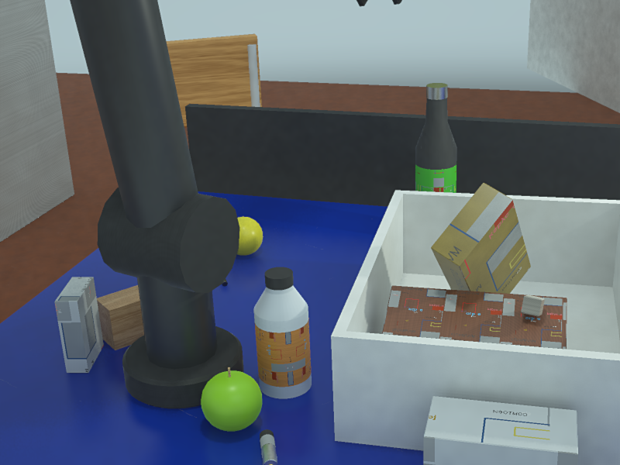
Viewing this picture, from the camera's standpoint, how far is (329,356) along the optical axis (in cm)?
106.2

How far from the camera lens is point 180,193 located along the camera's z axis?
2.983 ft

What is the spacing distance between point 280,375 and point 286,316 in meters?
0.070

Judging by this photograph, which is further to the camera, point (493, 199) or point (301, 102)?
point (301, 102)

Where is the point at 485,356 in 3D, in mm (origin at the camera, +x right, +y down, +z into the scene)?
(161, 114, 834)

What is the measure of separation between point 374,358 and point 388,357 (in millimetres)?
14

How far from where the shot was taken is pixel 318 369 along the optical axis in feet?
3.406

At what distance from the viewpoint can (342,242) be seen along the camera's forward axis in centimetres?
136.7

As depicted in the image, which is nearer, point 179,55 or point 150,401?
point 150,401

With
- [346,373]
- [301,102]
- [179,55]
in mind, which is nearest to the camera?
[346,373]

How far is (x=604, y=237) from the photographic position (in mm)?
1166

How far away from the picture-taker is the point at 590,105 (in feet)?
16.664

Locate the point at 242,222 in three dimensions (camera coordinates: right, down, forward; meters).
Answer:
(-0.098, -0.014, 1.311)

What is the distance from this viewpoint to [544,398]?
83.7 cm

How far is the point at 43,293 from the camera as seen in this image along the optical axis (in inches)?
49.18

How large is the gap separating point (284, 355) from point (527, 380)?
0.860 ft

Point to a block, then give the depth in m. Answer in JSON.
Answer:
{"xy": [532, 305], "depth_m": 0.951}

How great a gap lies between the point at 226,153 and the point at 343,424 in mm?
849
